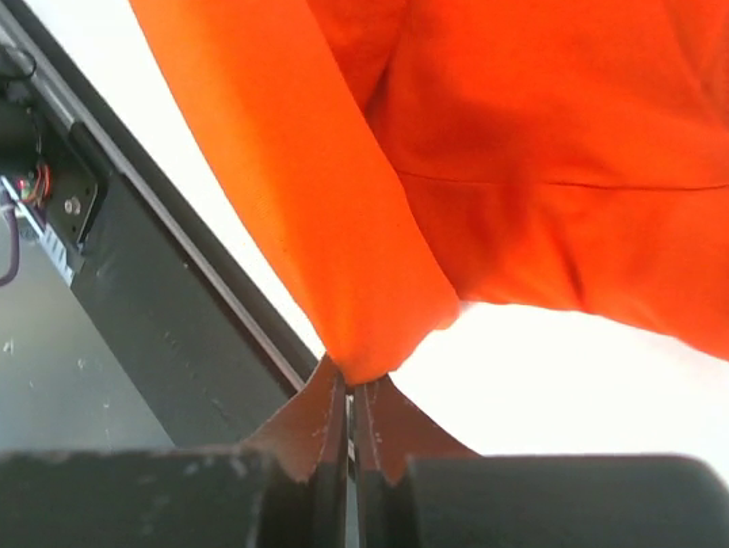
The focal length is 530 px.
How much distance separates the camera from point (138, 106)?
37.6cm

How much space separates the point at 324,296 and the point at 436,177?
0.150m

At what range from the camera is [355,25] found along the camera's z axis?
0.812 ft

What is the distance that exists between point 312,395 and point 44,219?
17.99 inches

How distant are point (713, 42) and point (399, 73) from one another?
128 mm

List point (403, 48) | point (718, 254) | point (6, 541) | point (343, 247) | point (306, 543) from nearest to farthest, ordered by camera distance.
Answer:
point (6, 541)
point (306, 543)
point (343, 247)
point (718, 254)
point (403, 48)

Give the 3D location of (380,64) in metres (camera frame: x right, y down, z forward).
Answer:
(0.007, -0.102, 0.260)

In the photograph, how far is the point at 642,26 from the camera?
0.209m

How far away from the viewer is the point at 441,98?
250mm

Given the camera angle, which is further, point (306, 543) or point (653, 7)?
point (653, 7)

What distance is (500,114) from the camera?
9.40 inches

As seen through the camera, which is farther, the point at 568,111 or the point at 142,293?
the point at 142,293

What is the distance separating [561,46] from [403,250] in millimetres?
143

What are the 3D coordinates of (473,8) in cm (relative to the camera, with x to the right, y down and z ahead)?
(4.8, -11.6, 23.6)

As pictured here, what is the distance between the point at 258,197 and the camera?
5.15 inches

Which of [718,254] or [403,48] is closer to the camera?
[718,254]

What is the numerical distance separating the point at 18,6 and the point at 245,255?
12.08 inches

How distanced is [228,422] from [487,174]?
0.250 meters

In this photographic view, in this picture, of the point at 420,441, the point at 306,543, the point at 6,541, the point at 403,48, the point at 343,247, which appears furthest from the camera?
the point at 403,48

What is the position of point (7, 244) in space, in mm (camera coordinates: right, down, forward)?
(-351, -29, 510)

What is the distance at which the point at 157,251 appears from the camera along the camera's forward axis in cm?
38.8

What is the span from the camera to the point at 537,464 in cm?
3.3

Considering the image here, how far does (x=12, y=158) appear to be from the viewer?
0.417 m
